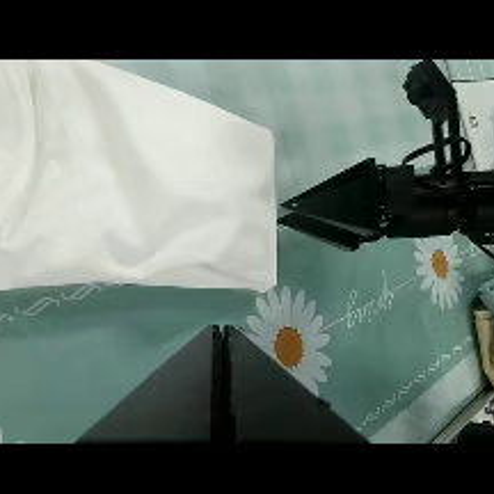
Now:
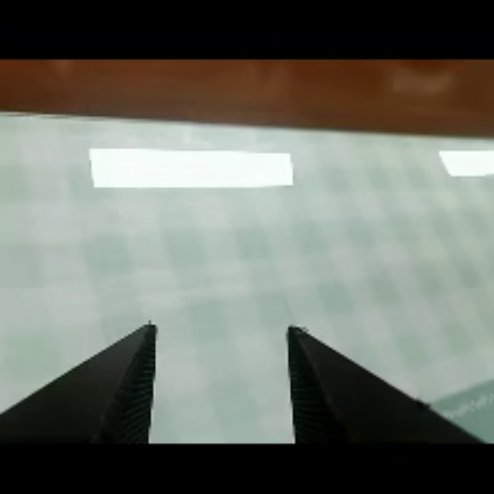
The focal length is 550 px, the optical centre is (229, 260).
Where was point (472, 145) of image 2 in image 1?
out of view
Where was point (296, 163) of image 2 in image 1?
out of view
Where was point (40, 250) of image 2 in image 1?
out of view
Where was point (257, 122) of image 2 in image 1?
out of view
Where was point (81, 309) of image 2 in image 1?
out of view
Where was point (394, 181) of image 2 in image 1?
out of view
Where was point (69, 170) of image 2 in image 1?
out of view
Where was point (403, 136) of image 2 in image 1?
out of view
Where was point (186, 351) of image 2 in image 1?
[46, 114]
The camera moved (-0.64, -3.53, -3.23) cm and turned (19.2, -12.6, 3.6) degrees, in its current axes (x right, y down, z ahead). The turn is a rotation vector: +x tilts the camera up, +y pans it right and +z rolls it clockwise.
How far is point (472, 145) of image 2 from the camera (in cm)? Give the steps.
Match in image 1: out of view, so can't triangulate
Depth ≈ 82.8 cm
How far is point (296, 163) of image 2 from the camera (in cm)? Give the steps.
Match in image 1: out of view, so can't triangulate
Depth ≈ 62.7 cm
